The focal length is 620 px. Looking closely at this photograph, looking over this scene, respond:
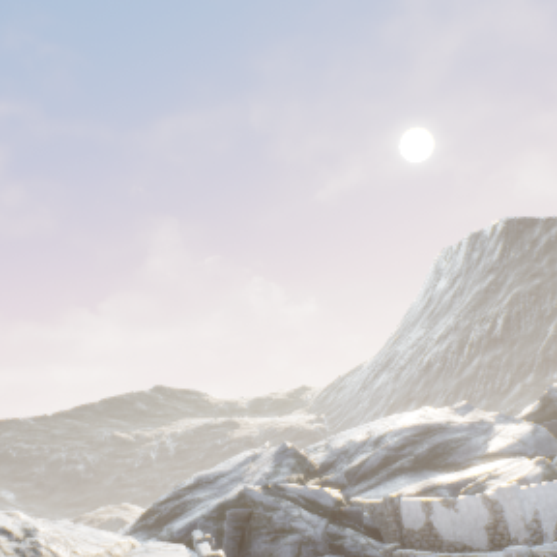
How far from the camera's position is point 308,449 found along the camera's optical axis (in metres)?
45.1

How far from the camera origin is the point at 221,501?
30712mm

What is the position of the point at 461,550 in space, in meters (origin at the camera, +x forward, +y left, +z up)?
(24.60, -7.27, -11.17)

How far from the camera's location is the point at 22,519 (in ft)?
87.6

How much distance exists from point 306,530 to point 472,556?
753cm

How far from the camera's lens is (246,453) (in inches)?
1572

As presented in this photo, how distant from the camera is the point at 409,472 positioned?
3653 cm

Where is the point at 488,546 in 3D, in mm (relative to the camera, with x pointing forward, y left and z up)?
(23646, -8005, -10553)

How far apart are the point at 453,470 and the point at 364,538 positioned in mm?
10152

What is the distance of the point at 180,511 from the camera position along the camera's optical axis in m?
36.3

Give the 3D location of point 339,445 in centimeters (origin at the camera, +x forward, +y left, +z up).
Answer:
(4183, -400, -1182)

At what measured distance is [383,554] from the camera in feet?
87.5

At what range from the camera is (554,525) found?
76.6 feet

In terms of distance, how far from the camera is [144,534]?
35938 mm
